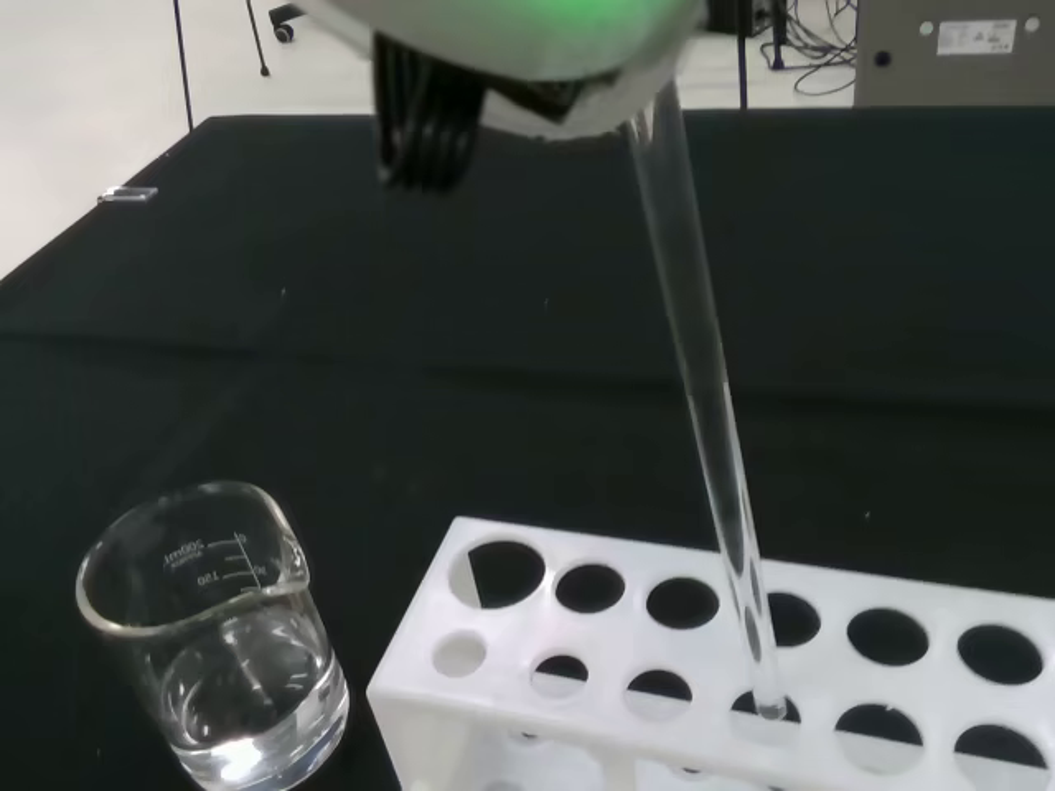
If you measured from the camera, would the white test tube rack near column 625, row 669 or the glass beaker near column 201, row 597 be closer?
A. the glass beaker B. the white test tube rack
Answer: B
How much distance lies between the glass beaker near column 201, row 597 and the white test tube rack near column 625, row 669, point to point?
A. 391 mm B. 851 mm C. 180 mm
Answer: C
